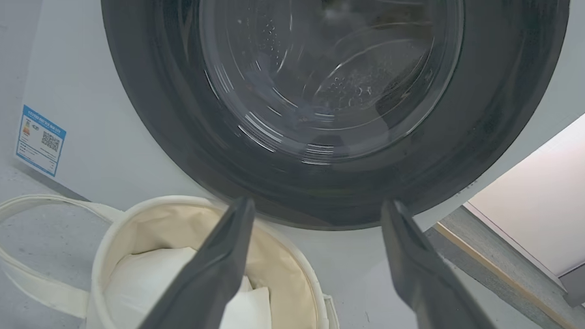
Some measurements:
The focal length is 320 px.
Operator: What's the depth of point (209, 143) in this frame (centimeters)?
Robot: I'd estimate 44.1 cm.
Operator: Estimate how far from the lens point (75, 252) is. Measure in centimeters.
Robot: Close to 56.2 cm.
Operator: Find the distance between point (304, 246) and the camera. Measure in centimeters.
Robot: 56.4 cm or so.
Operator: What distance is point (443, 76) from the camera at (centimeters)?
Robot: Estimated at 37.4 cm.
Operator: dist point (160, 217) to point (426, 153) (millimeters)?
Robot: They're about 378 mm apart.
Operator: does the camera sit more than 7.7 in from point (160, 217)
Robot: Yes.
